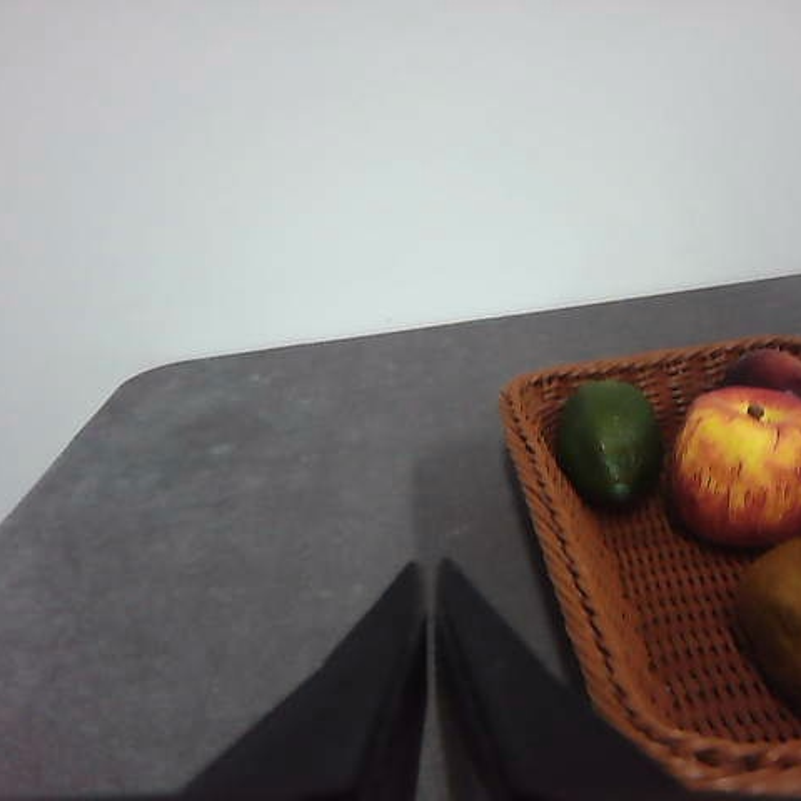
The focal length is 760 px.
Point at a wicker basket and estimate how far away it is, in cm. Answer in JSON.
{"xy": [643, 591], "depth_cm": 34.4}
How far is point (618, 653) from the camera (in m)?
0.245
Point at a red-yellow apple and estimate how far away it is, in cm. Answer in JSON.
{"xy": [755, 458], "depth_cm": 32.6}
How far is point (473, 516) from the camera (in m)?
0.437
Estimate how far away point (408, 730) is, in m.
0.100
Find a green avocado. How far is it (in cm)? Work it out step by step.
Location: (609, 449)
Edge pixels: (556, 443), (661, 443)
Size in pixels = 661 - 556 = 105 px
Real size ≈ 5.4 cm
Distance from the camera = focal length × real size / size in pixels = 760 × 5.4 / 105 = 39.1 cm
